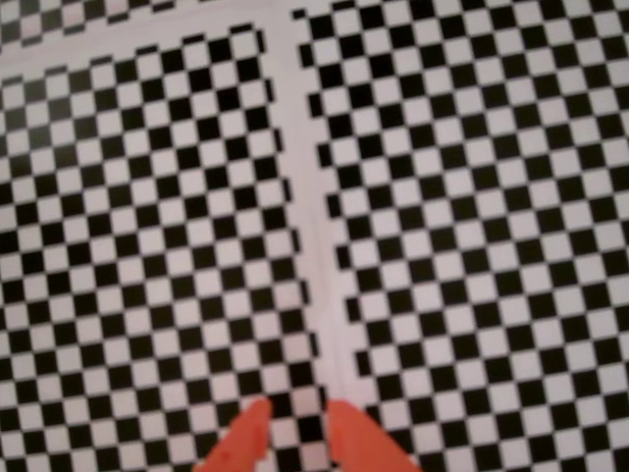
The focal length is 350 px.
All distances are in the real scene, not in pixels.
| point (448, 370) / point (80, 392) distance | 0.09 m |
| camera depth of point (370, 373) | 0.09 m |
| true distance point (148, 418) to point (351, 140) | 0.09 m |
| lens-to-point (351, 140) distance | 0.09 m |
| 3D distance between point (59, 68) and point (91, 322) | 0.07 m |
